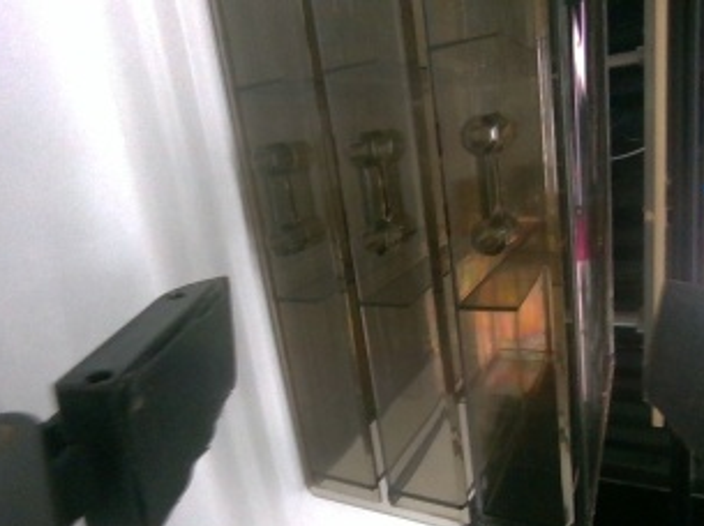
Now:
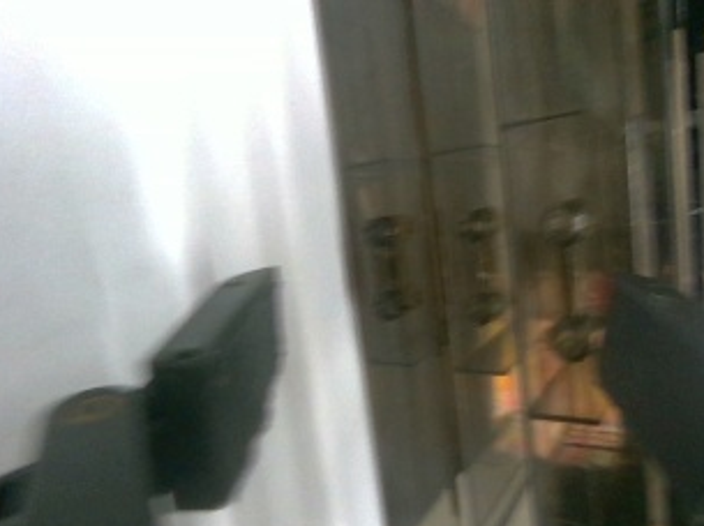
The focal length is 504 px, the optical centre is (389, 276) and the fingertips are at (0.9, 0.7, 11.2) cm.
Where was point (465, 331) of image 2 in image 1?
[366, 262]
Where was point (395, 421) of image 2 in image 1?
[306, 360]
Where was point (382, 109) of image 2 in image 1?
[267, 22]
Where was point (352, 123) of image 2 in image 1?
[237, 39]
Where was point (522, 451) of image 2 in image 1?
[442, 384]
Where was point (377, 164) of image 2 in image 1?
[266, 86]
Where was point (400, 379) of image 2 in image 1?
[306, 316]
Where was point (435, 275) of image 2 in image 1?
[336, 206]
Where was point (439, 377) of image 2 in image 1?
[346, 312]
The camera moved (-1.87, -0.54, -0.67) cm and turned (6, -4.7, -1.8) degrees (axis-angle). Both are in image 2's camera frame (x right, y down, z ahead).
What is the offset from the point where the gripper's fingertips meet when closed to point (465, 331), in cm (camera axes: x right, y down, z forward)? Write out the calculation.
In image 1: (366, 262)
Lens distortion: small
Without the rotation = (366, 262) rotated by (-6, 4.7, 1.8) degrees = (407, 315)
Parallax in x = 407 − 465 = -58 px
Pixels from centre = 407 − 389 = 18 px
Depth = (focal length × move right − pixels from centre × move ahead) ÷ parallax = (504 × (-1.87) − 18 × (-0.67)) ÷ (-58) = (-942.48 − (-12.06)) ÷ (-58) = -930.42 ÷ (-58) = 16.0 cm
Right of the camera = (x − centre x) × depth ÷ focal length = (465 − 389) × 16.0 ÷ 504 = 2.4 cm
Down from the camera = (y − centre y) × depth ÷ focal length = (331 − 276) × 16.0 ÷ 504 = 1.7 cm
Offset = (right, down, depth) − fingertips = (2.4, 1.7, 16.0) − (0.9, 0.7, 11.2) = (1.5, 1.0, 4.8) cm
Between the fingers? no
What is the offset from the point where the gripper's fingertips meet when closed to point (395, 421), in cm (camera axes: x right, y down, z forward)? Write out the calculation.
In image 1: (306, 360)
Lens distortion: small
Without the rotation = (306, 360) rotated by (-6, 4.7, 1.8) degrees = (343, 412)
Parallax in x = 343 − 395 = -52 px
Pixels from centre = 343 − 389 = -46 px
Depth = (focal length × move right − pixels from centre × move ahead) ÷ parallax = (504 × (-1.87) − (-46) × (-0.67)) ÷ (-52) = (-942.48 − 30.82) ÷ (-52) = -973.3 ÷ (-52) = 18.7 cm
Right of the camera = (x − centre x) × depth ÷ focal length = (395 − 389) × 18.7 ÷ 504 = 0.2 cm
Down from the camera = (y − centre y) × depth ÷ focal length = (421 − 276) × 18.7 ÷ 504 = 5.4 cm
Offset = (right, down, depth) − fingertips = (0.2, 5.4, 18.7) − (0.9, 0.7, 11.2) = (-0.7, 4.7, 7.5) cm
Between the fingers? no
